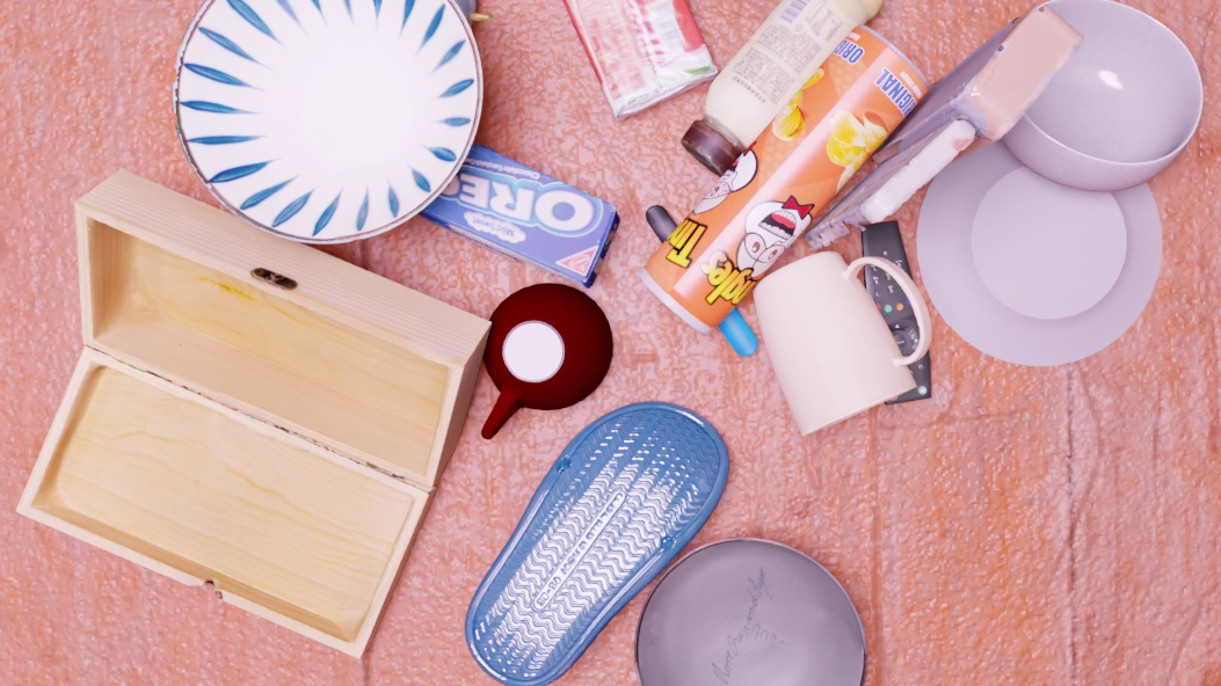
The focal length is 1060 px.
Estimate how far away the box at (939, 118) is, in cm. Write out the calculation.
Edge pixels: (811, 248), (1071, 26)
Actual size across the view: about 20.4 cm
Apparent size = sqrt((1071 - 811)^2 + (248 - 26)^2) = 342 px
Distance = focal length * actual size / apparent size = 1060 * 20.4 / 342 = 63.2 cm
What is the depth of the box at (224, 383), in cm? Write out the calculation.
Edge pixels: (75, 214), (477, 380)
Actual size across the view: about 28.1 cm
Apparent size = sqrt((477 - 75)^2 + (380 - 214)^2) = 435 px
Distance = focal length * actual size / apparent size = 1060 * 28.1 / 435 = 68.5 cm
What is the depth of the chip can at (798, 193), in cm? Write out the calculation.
Edge pixels: (900, 51), (668, 308)
Actual size across the view: about 22.2 cm
Apparent size = sqrt((900 - 668)^2 + (308 - 51)^2) = 346 px
Distance = focal length * actual size / apparent size = 1060 * 22.2 / 346 = 68.0 cm
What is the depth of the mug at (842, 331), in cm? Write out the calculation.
Edge pixels: (770, 363), (923, 299)
Actual size across the view: about 10.8 cm
Apparent size = sqrt((923 - 770)^2 + (363 - 299)^2) = 166 px
Distance = focal length * actual size / apparent size = 1060 * 10.8 / 166 = 69.0 cm
